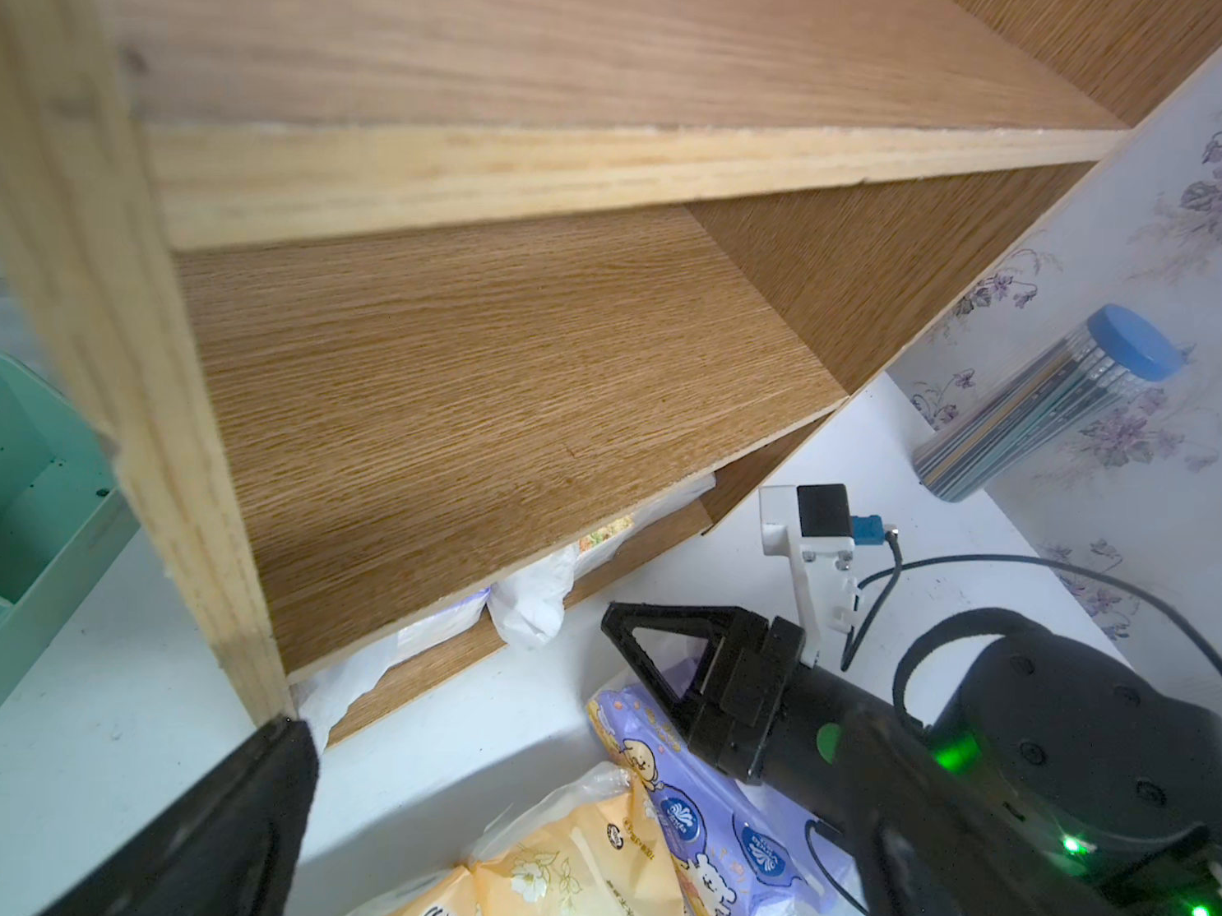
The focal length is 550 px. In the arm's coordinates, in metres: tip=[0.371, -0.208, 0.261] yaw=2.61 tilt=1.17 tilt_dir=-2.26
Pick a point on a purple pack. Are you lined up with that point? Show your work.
Purple pack: pixel (733, 835)
Going straight down, the gripper lands at: (415, 847)
Error right in the picture: about 0.153 m
Error up in the picture: about 0.003 m
Picture right, in the arm's axes = (cos(yaw), sin(yaw)) = (cos(2.61), sin(2.61)) = (-0.862, 0.507)
Picture up, in the arm's axes = (-sin(yaw), cos(yaw)) = (-0.507, -0.862)
Move = error right * picture right + error up * picture up = 0.153 * (-0.862, 0.507) + 0.003 * (-0.507, -0.862) = (-0.133, 0.075) m
Goal = tip + move = (0.371, -0.208) + (-0.133, 0.075) = (0.238, -0.133) m
Distance to move = sqrt((-0.133)^2 + 0.075^2) = 0.153 m
Lined up (within 0.02 m)? 0.153 >= 0.02, so no
